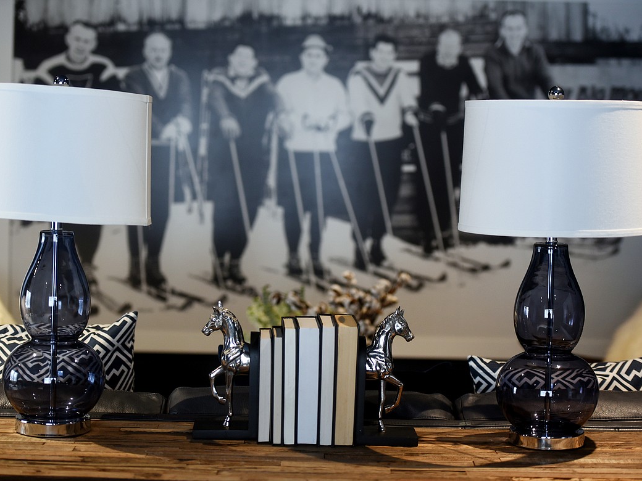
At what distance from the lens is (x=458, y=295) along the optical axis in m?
4.36

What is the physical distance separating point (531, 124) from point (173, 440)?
862mm

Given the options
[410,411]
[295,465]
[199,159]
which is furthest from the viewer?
[199,159]

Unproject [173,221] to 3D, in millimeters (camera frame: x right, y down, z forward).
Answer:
(-824, -105, 4343)

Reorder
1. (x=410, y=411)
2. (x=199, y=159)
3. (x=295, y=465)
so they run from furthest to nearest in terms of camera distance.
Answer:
(x=199, y=159) > (x=410, y=411) > (x=295, y=465)

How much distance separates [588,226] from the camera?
136 cm

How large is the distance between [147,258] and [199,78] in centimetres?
104

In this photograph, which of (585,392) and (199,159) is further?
(199,159)

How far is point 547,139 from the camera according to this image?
1.36 meters

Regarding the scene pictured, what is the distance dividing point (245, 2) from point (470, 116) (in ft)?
10.3

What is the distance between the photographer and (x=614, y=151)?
4.51 ft

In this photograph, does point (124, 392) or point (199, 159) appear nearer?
point (124, 392)

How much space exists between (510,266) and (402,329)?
9.85ft

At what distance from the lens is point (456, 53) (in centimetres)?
432

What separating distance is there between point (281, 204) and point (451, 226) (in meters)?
0.95

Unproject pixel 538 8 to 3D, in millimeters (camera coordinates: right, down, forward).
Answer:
(1198, -1280, 4313)

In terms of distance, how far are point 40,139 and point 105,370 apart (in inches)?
26.1

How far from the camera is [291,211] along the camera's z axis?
4.33 m

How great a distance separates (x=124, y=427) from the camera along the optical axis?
1.51 meters

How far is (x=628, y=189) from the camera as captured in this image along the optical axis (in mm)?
1389

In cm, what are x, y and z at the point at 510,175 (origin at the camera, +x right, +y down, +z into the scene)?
(34, -12, 138)

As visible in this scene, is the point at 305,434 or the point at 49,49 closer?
the point at 305,434

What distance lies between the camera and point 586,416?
146 cm
